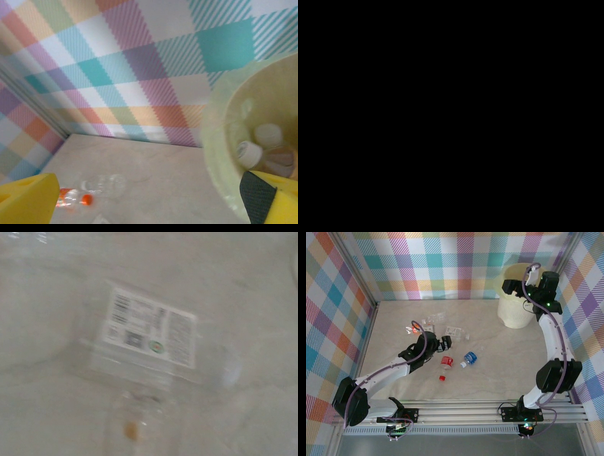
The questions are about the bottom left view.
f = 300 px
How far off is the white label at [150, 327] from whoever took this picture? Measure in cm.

26.8 centimetres

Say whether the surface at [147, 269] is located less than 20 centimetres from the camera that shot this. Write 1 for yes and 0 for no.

0

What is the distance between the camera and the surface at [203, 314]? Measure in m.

0.374 metres

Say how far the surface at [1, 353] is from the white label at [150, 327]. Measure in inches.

5.2 inches

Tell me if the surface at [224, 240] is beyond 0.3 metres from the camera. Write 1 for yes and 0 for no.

1

